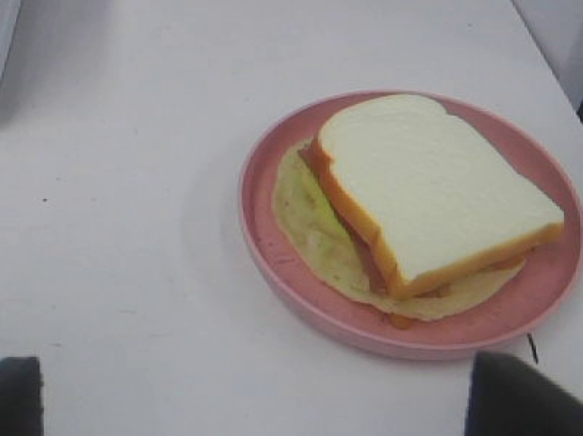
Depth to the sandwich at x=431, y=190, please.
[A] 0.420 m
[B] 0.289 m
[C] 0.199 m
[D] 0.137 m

A

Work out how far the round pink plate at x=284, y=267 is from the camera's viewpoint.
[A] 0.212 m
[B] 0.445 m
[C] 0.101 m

B

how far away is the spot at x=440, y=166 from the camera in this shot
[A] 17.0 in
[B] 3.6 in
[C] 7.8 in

A

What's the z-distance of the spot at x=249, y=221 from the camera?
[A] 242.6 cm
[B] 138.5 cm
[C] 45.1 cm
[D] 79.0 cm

C

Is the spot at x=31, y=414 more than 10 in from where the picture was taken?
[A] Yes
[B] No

B

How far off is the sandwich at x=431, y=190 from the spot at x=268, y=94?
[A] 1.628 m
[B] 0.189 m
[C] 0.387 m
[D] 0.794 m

B

